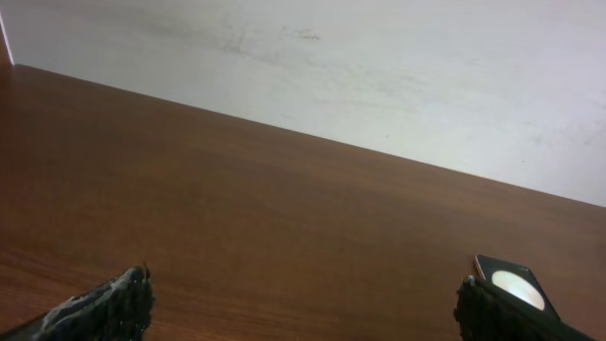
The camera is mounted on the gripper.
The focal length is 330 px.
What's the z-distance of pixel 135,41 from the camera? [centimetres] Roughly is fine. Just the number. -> 57
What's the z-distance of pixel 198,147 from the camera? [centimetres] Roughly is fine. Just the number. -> 50
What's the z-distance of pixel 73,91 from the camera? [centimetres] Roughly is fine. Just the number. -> 56
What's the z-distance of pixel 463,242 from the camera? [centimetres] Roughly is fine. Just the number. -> 43
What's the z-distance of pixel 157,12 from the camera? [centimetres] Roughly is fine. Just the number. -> 55
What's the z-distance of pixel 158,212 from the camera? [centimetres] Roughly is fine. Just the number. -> 36
